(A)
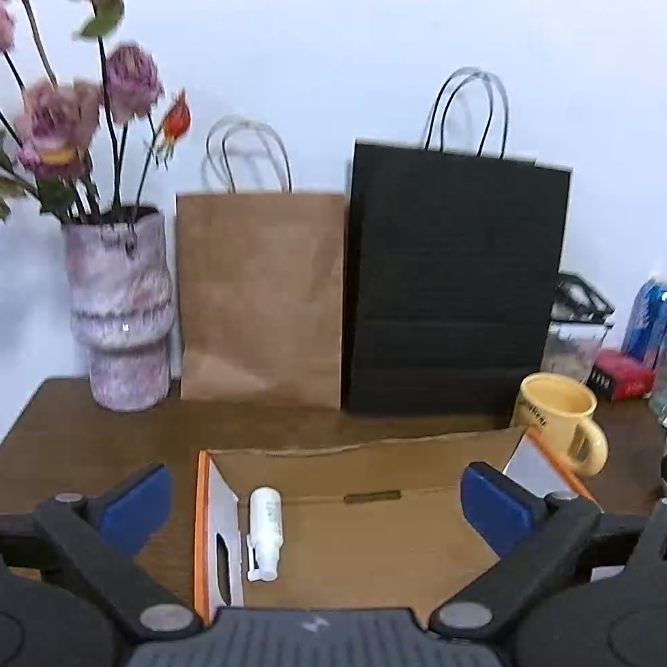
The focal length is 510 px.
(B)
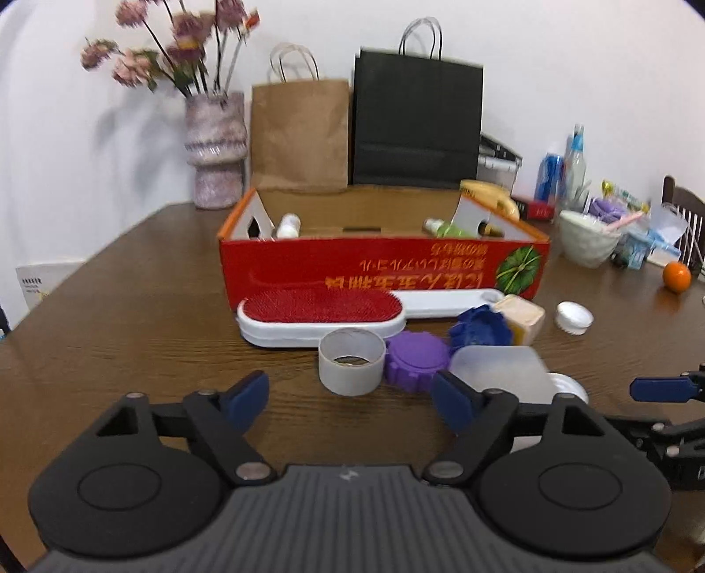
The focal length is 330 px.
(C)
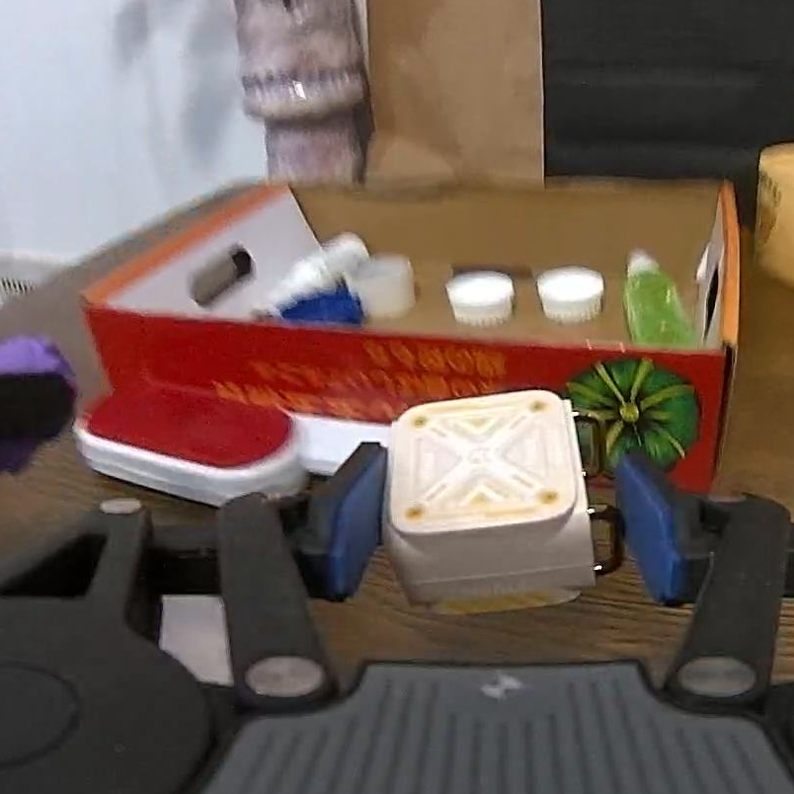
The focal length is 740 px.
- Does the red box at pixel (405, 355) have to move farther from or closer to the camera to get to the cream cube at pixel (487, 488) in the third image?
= closer
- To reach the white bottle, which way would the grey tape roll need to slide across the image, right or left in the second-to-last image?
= right
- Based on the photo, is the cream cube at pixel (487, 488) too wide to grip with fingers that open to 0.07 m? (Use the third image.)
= nope
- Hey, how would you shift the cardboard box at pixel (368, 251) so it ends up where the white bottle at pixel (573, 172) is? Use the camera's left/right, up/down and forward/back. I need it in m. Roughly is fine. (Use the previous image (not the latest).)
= right 0.57; up 0.28; forward 0.40
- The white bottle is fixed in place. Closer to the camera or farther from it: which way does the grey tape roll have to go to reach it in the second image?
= farther
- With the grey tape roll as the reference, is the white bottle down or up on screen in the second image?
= up
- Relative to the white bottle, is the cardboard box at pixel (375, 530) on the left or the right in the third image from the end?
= right
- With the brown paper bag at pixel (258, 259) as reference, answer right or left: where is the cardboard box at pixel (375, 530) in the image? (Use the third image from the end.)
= right
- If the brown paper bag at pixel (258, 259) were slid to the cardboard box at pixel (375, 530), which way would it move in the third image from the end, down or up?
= down
